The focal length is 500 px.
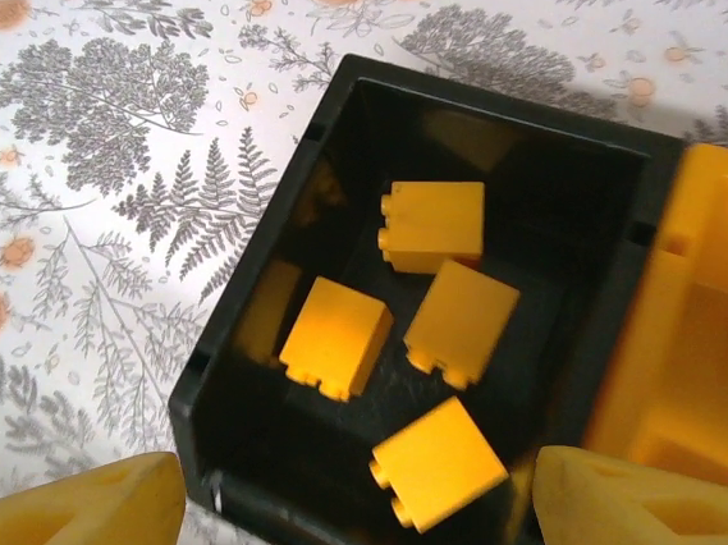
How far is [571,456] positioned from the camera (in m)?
0.084

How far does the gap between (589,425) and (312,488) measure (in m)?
0.117

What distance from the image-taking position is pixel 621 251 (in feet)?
0.488

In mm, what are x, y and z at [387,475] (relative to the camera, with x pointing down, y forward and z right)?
(75, 184, 9)

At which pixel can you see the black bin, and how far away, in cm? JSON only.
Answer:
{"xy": [502, 110], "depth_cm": 17.0}

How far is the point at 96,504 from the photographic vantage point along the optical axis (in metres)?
0.069

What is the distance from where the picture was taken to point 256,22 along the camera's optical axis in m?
0.302

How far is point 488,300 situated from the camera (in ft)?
0.638

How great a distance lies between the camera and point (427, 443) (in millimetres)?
184

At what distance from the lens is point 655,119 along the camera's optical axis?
241 millimetres

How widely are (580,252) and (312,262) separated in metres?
0.117

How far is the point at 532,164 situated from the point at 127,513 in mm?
168

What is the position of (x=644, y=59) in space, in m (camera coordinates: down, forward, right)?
(-0.106, 0.251, 0.140)

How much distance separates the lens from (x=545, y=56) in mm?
261

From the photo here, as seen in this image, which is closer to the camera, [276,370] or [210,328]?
[210,328]

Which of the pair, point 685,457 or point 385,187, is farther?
point 385,187

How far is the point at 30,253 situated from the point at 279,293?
0.189 m

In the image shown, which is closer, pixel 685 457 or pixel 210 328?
pixel 210 328

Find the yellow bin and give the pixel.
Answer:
(695, 294)
